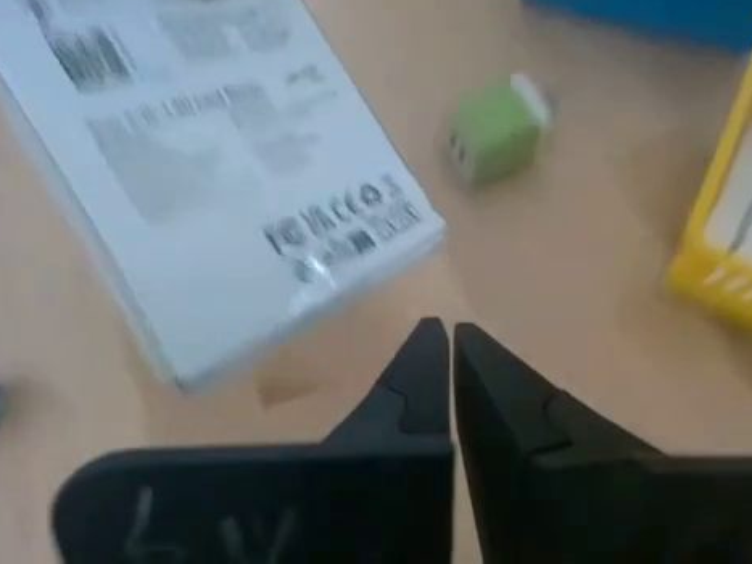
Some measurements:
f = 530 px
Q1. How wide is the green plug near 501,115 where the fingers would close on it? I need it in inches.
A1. 1.8 inches

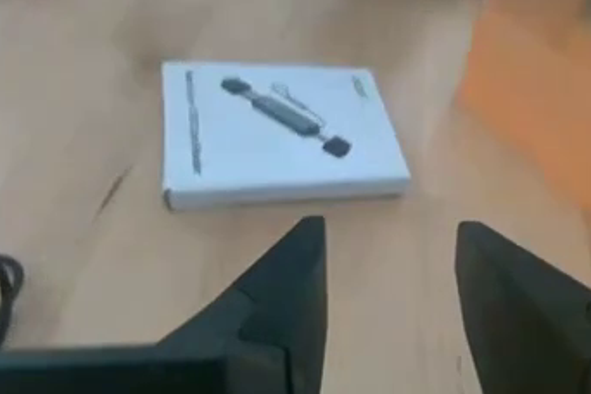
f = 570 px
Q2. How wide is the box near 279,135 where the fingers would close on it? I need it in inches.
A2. 4.5 inches

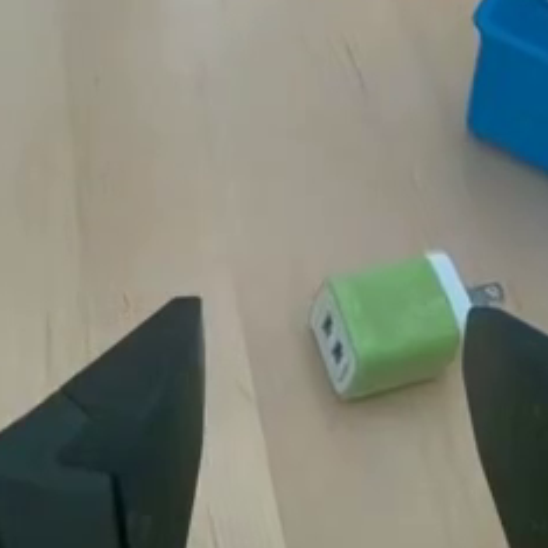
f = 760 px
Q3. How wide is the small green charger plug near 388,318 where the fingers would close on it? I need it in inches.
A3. 1.3 inches

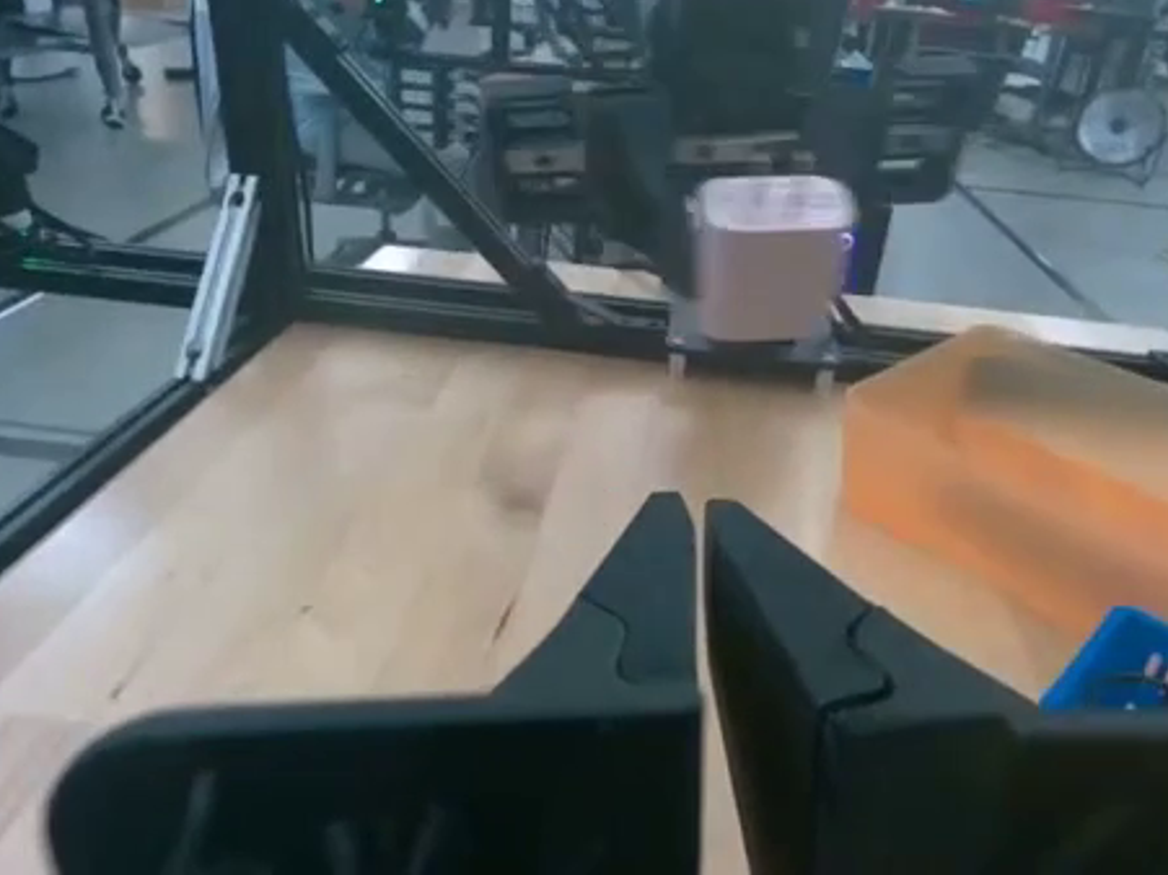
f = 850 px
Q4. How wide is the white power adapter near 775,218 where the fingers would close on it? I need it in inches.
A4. 1.7 inches

